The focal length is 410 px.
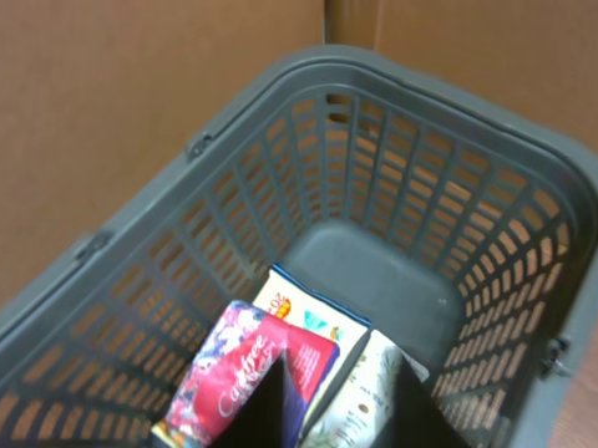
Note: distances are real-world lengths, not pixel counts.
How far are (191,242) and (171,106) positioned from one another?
0.592 ft

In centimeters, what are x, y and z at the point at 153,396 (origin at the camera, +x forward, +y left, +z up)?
(42.5, 14.7, -17.7)

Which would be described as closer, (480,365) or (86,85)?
(480,365)

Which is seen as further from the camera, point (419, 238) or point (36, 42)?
point (419, 238)

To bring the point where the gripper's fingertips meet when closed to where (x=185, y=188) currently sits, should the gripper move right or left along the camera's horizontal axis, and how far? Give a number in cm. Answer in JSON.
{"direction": "left", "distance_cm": 9.4}

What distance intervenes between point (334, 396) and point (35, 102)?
39.6 centimetres

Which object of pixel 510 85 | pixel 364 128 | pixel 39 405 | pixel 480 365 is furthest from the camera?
pixel 510 85

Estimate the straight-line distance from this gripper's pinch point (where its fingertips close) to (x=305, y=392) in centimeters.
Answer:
31.0

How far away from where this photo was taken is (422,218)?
447mm

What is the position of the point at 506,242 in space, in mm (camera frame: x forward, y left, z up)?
(387, -207, -18)

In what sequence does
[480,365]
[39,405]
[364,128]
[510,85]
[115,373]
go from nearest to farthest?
[39,405], [480,365], [115,373], [364,128], [510,85]

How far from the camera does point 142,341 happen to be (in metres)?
0.370

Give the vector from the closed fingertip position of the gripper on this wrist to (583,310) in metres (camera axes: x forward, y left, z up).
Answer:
(0.132, -0.163, -0.018)

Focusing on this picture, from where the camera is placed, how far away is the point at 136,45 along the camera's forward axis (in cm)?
38.8

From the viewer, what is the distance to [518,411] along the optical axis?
0.211 metres

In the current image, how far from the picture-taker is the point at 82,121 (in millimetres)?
386

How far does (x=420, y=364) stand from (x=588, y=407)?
21.0 cm

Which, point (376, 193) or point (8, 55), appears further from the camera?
point (376, 193)

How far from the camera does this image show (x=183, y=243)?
0.349 m

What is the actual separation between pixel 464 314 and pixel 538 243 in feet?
0.585

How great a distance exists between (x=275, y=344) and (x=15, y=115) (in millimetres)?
292

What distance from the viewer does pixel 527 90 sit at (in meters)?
0.435

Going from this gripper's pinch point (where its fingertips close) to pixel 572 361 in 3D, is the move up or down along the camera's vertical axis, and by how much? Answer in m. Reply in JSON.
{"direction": "down", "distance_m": 0.044}

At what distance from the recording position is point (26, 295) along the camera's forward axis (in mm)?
266

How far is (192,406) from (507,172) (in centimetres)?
35.4

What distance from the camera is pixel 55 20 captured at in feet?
1.073

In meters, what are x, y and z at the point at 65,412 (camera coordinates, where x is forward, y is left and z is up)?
(0.323, 0.178, -0.145)
